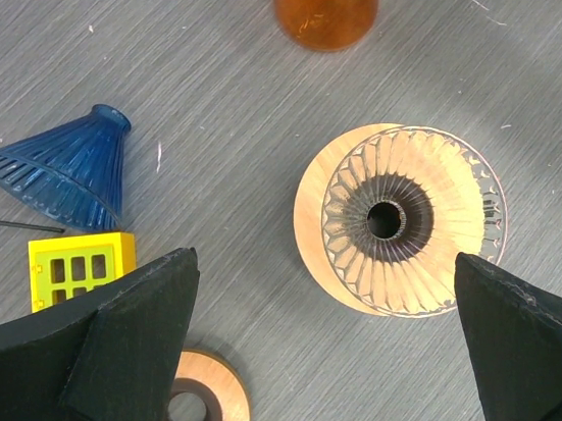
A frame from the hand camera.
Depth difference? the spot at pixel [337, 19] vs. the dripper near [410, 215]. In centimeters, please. 6.1
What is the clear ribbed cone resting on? A round tan piece
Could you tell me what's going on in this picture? Two dark gripper fingers reach in over a grey wood-grain surface holding a clear ribbed cone on a round tan piece, a blue ribbed cone, a yellow block with square holes, an amber object and another ring-shaped piece.
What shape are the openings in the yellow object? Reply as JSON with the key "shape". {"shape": "square"}
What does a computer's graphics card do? It processes and produces the images that are shown on the screen.
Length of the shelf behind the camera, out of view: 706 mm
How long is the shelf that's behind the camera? The shelf behind the camera is 706 mm long.
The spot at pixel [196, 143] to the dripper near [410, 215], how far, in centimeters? 19.0
